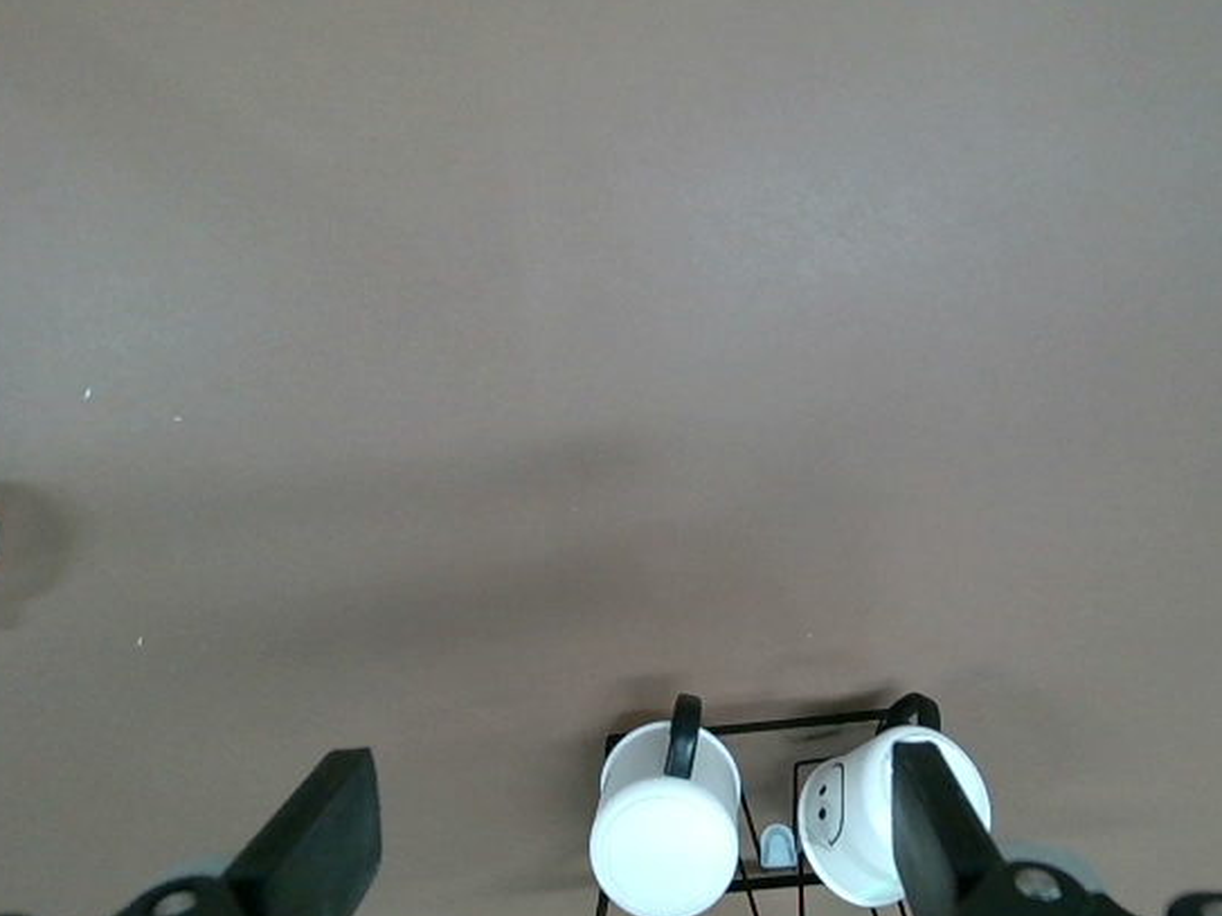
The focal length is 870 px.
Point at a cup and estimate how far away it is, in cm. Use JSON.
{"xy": [667, 822], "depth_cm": 50.1}
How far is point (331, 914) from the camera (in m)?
0.13
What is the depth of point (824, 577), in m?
0.63
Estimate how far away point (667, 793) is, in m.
0.50
